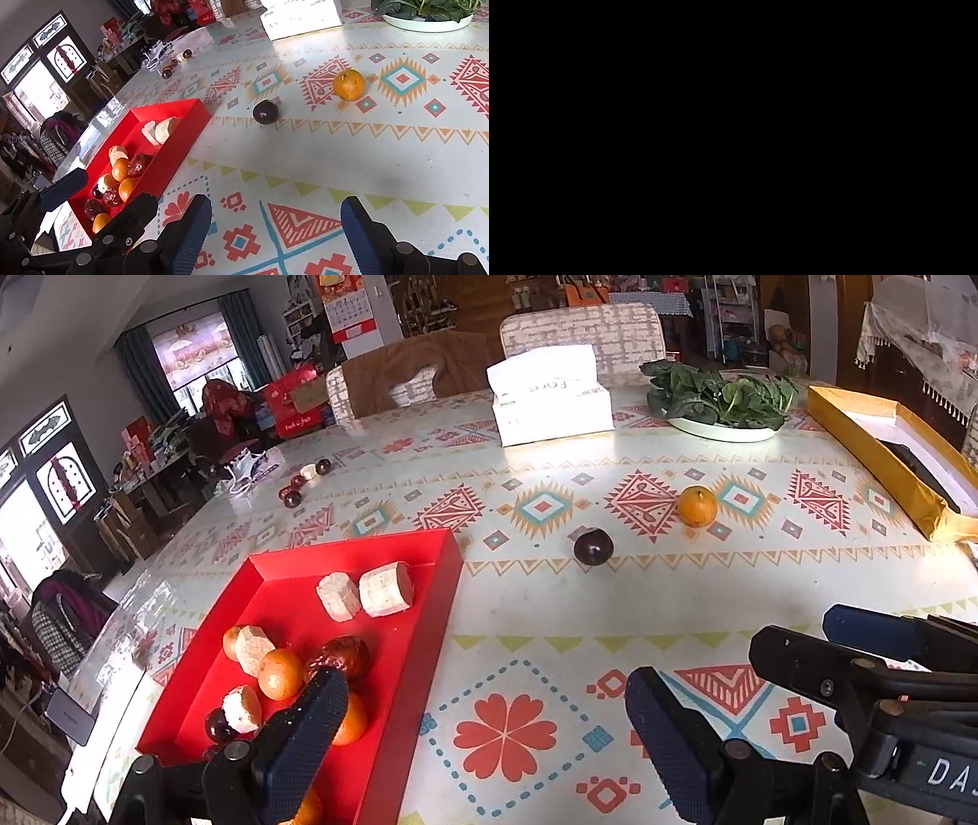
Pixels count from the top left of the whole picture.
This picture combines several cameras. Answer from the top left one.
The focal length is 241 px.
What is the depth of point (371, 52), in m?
0.286
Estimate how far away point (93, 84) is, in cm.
357.3
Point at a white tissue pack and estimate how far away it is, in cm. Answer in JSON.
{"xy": [300, 5], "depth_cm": 36.6}
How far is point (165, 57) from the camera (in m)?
0.783
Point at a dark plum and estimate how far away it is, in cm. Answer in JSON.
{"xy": [265, 112], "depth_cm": 25.4}
